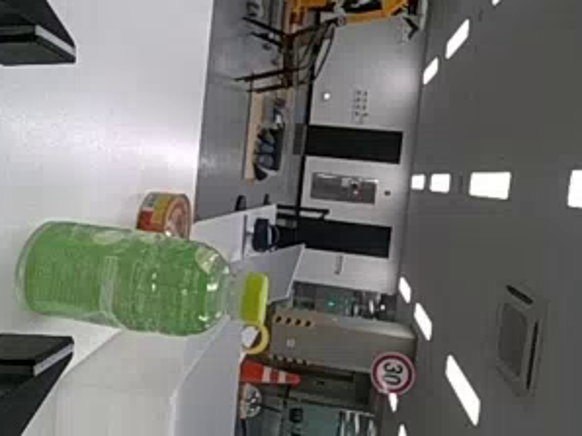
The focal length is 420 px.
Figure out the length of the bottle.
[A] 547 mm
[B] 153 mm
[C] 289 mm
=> B
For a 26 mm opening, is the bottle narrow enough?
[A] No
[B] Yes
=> A
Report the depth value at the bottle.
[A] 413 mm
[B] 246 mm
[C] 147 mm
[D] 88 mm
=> B
